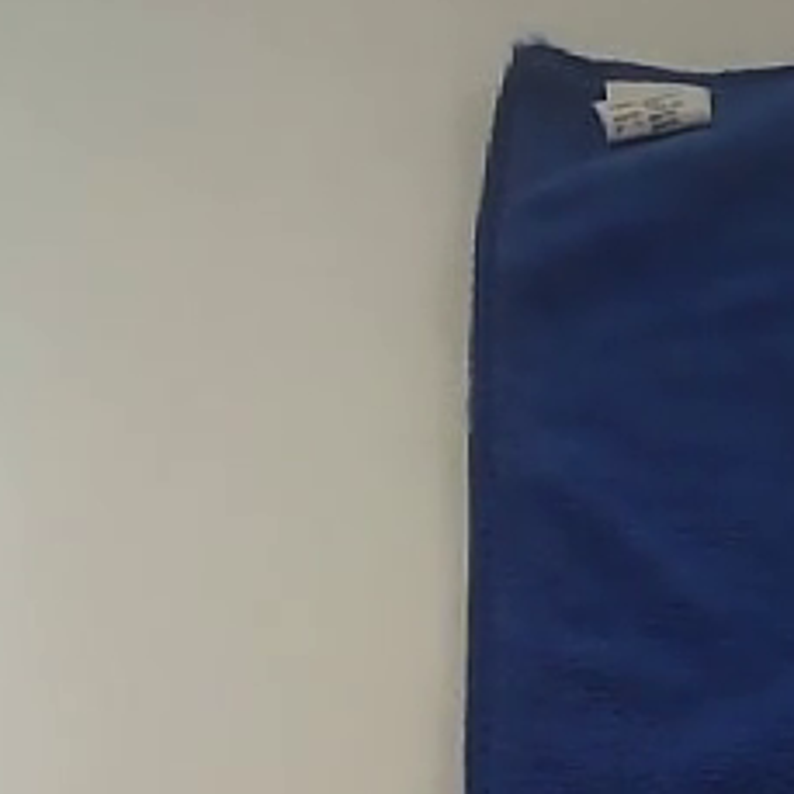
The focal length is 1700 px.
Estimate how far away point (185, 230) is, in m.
0.439
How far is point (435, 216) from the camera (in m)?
0.440
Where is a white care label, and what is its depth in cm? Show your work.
Location: (636, 105)
Opposite edges: (594, 110), (709, 110)
Apparent size = 709 − 594 = 115 px
Real size ≈ 2.9 cm
Distance = focal length × real size / apparent size = 1700 × 2.9 / 115 = 42.9 cm
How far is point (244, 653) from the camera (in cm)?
36.0
